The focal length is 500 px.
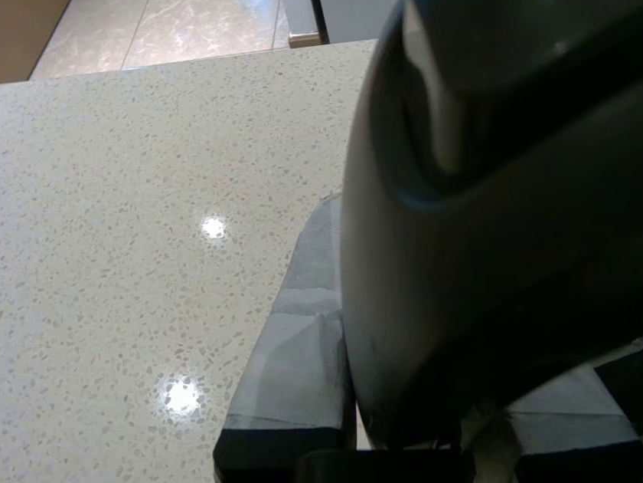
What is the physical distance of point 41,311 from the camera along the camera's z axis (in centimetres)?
32.7

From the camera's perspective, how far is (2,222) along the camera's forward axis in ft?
1.24

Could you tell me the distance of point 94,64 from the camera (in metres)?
2.10

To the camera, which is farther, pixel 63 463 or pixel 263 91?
pixel 263 91

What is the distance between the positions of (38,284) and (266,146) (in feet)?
0.59

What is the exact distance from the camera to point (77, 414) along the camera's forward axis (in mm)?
284

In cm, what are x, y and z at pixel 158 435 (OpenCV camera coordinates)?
(-8.5, 10.3, 26.9)

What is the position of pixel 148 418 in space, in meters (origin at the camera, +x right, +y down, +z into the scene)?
(-0.093, 0.096, 0.275)

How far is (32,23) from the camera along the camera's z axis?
7.138 ft

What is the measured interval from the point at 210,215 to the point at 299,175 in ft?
0.22

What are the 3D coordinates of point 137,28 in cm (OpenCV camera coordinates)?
(-80.8, -93.8, 223.6)

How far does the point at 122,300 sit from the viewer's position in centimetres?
31.9

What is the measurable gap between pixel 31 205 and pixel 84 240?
6.6cm

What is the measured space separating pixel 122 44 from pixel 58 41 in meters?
0.36

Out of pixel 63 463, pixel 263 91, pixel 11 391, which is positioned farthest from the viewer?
pixel 263 91

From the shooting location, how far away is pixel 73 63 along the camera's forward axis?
7.117 feet

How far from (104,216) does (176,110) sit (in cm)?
10.9

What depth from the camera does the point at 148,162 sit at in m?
0.38

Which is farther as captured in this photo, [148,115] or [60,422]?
[148,115]

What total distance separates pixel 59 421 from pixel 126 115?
0.25 metres

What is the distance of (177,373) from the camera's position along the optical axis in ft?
0.94

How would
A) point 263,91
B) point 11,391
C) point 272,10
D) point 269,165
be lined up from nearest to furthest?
point 11,391, point 269,165, point 263,91, point 272,10

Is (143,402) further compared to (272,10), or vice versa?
(272,10)
